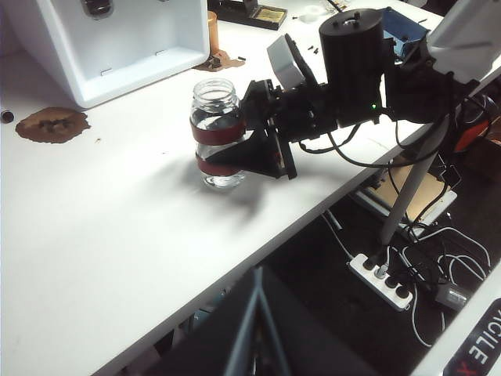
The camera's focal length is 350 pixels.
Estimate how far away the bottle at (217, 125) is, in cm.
42.2
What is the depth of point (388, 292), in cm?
109.9
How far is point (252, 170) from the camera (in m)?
0.40
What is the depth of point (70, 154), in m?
0.50
